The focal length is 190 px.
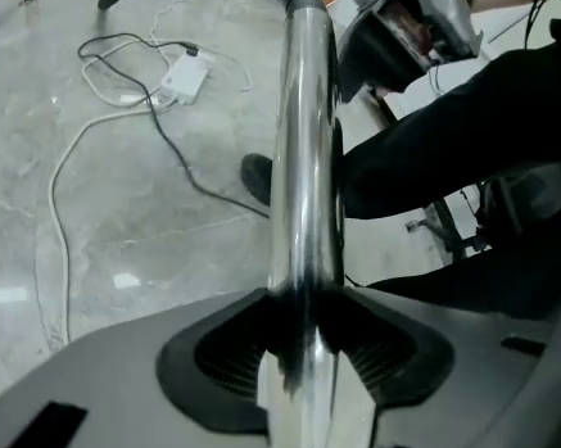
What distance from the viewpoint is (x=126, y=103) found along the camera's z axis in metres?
0.33

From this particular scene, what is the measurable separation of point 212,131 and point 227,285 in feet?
1.14

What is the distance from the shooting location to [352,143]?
831 millimetres

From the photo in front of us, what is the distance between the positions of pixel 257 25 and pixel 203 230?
1194 millimetres

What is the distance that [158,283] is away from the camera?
0.29 m

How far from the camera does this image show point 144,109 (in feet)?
1.14

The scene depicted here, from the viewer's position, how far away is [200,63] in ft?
1.41

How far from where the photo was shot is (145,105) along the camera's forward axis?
1.153 ft

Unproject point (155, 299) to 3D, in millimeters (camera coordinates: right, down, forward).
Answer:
(-200, 126, 284)

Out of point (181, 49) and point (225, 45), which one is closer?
point (181, 49)

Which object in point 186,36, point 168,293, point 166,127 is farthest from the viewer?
point 186,36

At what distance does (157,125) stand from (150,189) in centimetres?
15.4

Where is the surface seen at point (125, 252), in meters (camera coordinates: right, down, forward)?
(-0.252, 0.052, 0.276)

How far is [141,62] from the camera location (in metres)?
0.36

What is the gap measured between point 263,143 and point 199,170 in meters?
0.20

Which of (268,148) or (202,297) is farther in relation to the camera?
(268,148)

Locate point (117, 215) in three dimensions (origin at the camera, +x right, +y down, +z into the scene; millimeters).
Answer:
(-277, -7, 282)

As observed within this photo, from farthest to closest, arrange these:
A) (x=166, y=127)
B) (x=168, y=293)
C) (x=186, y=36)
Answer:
(x=186, y=36) > (x=166, y=127) > (x=168, y=293)

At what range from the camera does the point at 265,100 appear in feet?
1.85

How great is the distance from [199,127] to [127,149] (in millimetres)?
168

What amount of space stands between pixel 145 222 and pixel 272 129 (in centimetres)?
42.2

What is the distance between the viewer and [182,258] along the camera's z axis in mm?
326

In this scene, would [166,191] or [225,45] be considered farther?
[225,45]
